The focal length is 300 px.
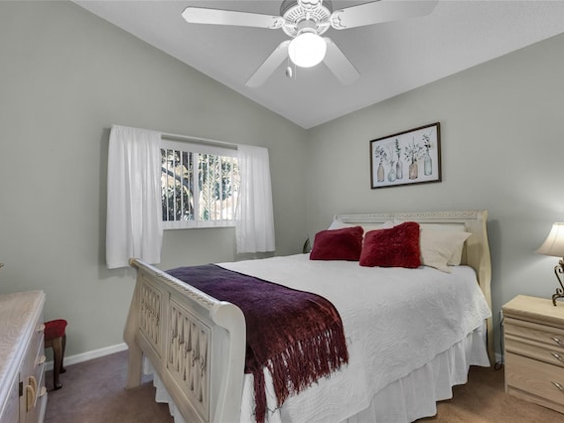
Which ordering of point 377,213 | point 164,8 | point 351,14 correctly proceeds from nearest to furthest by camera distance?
1. point 351,14
2. point 164,8
3. point 377,213

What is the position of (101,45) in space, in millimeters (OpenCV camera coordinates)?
(-1700, -1572, 2843)

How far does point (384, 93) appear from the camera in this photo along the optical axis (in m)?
3.13

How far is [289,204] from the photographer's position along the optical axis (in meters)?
4.15

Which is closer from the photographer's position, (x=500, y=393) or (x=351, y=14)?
(x=351, y=14)

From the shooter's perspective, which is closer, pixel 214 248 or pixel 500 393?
pixel 500 393

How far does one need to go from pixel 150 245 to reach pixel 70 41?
1.97 m

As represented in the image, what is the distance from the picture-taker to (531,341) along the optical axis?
1.83 m

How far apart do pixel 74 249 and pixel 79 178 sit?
0.65m

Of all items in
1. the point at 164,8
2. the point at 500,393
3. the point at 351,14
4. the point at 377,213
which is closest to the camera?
the point at 351,14

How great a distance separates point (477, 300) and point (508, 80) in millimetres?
1757

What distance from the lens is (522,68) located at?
2263mm

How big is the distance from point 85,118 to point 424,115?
320 cm

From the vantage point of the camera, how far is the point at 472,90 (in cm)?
256

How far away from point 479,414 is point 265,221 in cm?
263

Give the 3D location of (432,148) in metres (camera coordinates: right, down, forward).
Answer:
(1.45, -0.61, 2.81)

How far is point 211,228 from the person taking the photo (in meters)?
3.47

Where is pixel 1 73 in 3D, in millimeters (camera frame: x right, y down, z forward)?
(-2240, -1100, 2425)

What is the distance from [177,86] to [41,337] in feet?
8.44

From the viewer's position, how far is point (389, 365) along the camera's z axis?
4.93 ft

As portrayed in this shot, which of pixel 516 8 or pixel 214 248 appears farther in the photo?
pixel 214 248

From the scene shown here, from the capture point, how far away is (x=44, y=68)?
2.58m

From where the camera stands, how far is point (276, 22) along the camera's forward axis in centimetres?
166
